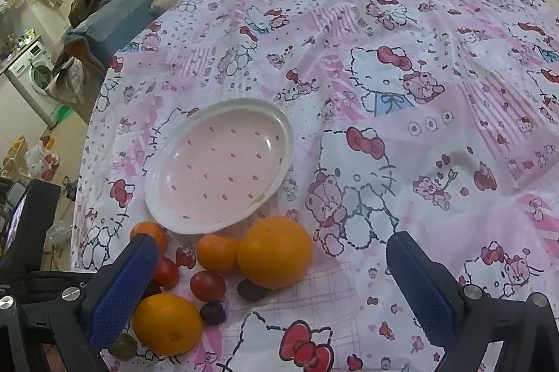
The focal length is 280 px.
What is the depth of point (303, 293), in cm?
20.9
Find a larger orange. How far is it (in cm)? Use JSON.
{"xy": [275, 249], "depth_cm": 20.4}
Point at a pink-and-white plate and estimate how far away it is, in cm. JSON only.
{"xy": [230, 156], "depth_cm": 35.0}
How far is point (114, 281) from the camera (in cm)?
7.4
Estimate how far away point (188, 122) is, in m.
0.382
